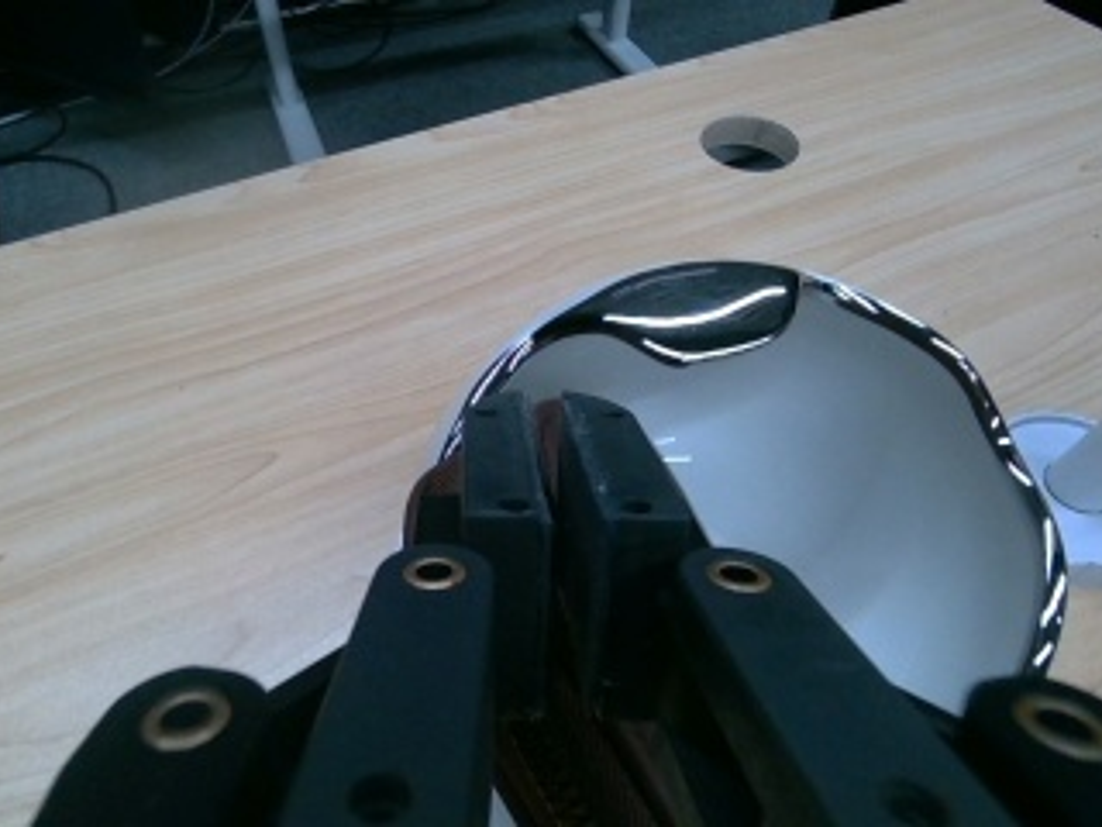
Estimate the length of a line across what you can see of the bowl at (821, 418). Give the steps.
Real size ≈ 11.6 cm
Edge pixels: (545, 317), (1063, 582)
Size in pixels = √((1063 − 545)² + (582 − 317)²) = 582 px
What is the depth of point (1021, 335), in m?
0.301
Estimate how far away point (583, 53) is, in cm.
175.5
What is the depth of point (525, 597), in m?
0.080
